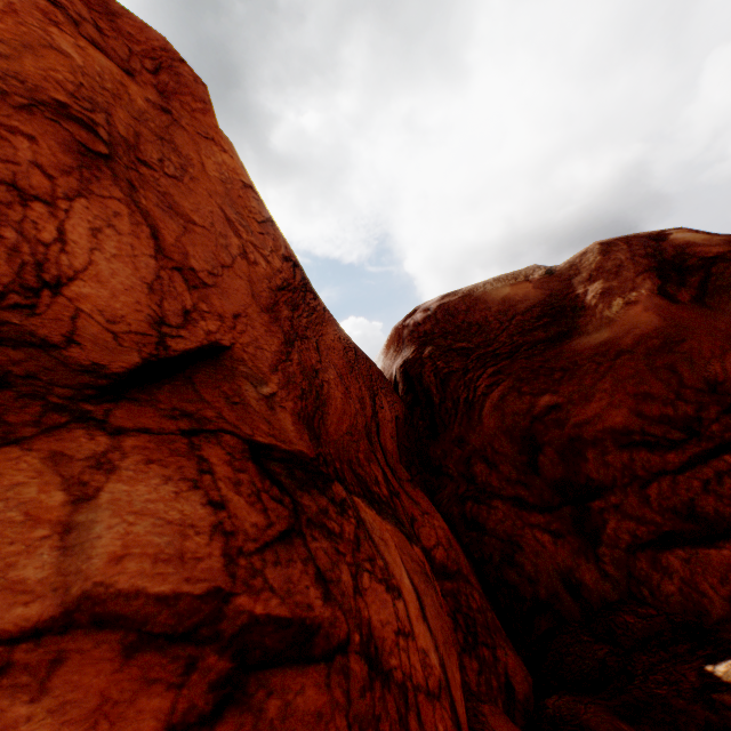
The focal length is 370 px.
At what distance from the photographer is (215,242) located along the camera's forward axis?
6926 mm

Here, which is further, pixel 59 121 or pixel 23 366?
pixel 59 121

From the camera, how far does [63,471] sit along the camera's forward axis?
9.05 feet

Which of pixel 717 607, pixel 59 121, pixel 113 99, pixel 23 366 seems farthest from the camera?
pixel 717 607

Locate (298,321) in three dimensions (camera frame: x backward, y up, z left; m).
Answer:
(-8.60, 1.03, 1.57)

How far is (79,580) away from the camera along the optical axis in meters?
2.20

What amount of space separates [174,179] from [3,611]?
697cm

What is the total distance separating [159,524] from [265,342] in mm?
4280

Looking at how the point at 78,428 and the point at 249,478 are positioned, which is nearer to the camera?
the point at 78,428

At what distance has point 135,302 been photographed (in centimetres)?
492

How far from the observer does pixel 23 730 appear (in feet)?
5.37

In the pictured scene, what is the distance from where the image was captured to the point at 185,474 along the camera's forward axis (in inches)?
131

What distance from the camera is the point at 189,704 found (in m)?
2.04

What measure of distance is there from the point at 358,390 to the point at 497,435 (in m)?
4.24

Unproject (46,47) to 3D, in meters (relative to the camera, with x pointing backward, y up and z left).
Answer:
(-5.51, 4.80, 4.81)

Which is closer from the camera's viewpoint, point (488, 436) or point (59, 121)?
point (59, 121)

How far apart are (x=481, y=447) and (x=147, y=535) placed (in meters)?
9.19

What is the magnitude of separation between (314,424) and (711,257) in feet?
36.6

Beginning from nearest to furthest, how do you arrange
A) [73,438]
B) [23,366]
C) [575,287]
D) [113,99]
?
1. [73,438]
2. [23,366]
3. [113,99]
4. [575,287]

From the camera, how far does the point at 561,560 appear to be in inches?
342

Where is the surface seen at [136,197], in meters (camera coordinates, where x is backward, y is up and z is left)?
(-5.54, 2.55, 3.47)

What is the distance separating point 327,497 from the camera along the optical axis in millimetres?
4516

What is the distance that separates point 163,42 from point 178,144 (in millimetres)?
2454
